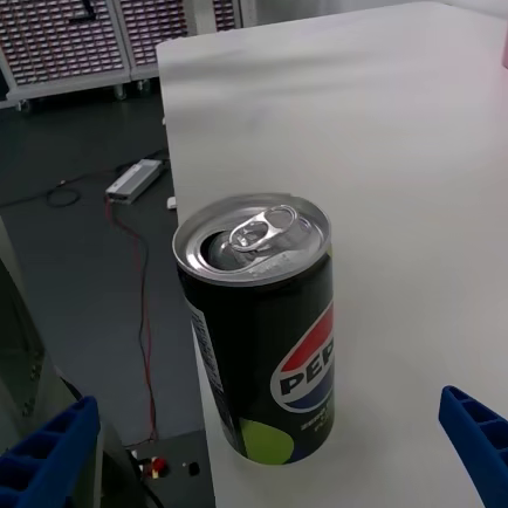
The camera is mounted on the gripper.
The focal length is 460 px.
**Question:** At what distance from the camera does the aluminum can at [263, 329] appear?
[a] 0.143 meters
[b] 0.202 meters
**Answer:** [a]

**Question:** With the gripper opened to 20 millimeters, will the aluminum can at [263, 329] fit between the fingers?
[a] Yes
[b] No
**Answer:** [b]

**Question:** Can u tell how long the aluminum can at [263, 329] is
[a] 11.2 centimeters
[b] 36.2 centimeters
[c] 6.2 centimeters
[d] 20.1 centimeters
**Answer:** [a]

